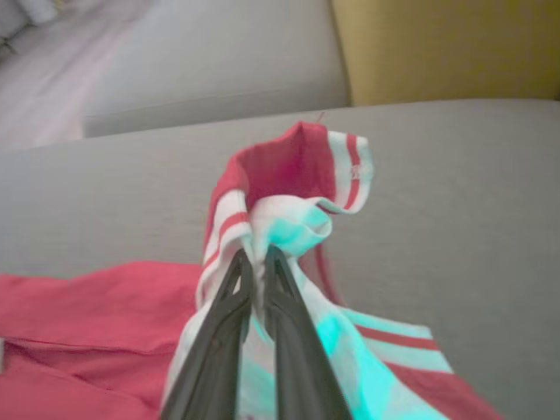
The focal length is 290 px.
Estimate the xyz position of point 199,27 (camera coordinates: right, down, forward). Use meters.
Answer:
(-0.190, -0.430, 0.692)

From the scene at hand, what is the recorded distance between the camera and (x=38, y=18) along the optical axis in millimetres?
2556

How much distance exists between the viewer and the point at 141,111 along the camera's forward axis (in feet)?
1.840

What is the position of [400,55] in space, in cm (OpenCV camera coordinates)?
(17.1, -22.0, 44.1)

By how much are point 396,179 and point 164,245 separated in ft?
0.785

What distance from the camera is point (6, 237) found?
31.0cm

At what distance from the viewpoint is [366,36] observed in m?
0.468

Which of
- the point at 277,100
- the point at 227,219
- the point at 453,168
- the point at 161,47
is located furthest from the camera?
the point at 161,47

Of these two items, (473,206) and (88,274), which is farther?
(473,206)

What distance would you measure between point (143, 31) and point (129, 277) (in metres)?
0.786

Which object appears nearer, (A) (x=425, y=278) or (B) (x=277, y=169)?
(B) (x=277, y=169)

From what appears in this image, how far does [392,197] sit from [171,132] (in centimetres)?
31.7

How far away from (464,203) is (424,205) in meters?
0.035

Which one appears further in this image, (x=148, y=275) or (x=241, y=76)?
(x=241, y=76)

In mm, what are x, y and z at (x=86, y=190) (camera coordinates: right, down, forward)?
(-245, -25, 345)

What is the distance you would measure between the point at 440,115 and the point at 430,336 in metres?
0.288

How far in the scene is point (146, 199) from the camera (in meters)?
0.318

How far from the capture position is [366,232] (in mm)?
261

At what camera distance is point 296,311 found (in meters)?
0.074

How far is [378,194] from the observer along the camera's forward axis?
0.289 meters

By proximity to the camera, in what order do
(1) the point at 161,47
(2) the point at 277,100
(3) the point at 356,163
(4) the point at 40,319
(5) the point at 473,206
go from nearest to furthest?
1. (3) the point at 356,163
2. (4) the point at 40,319
3. (5) the point at 473,206
4. (2) the point at 277,100
5. (1) the point at 161,47

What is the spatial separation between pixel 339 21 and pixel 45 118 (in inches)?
57.80

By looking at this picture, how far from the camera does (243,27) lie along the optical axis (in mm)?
657
